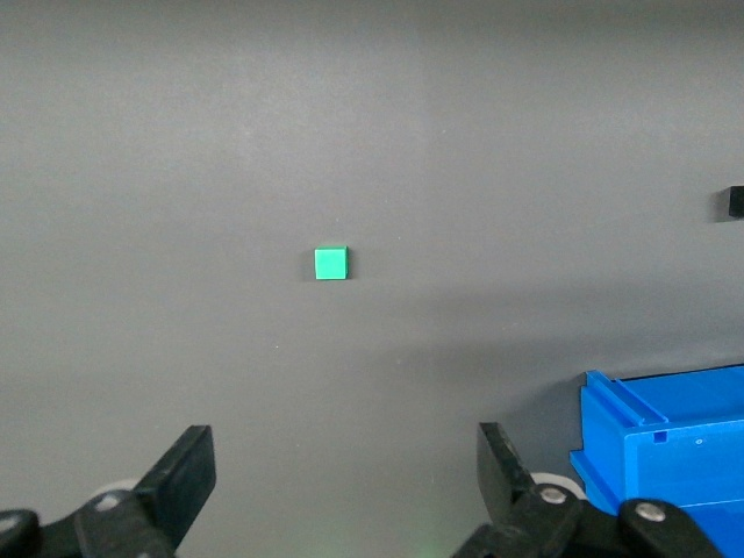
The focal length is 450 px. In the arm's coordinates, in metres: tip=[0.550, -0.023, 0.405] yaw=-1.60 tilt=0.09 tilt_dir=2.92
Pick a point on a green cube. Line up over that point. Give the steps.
Green cube: at (331, 258)
Going straight down, the gripper lands at: (373, 275)
Gap right in the image ≈ -0.048 m
Gap up in the image ≈ 0.026 m
Image right, in the arm's axes = (cos(yaw), sin(yaw)) = (cos(-1.60), sin(-1.60)) = (-0.029, -1.000)
Image up, in the arm's axes = (-sin(yaw), cos(yaw)) = (1.000, -0.029)
Move = gap right × image right + gap up × image up = -0.048 × (-0.029, -1.000) + 0.026 × (1.000, -0.029) = (0.027, 0.047) m
Target = tip + move = (0.550, -0.023) + (0.027, 0.047) = (0.577, 0.024) m
Length of the move = √(0.027² + 0.047²) = 0.054 m
Lined up before the move (within 0.02 m)? 0.054 ≥ 0.02, so no
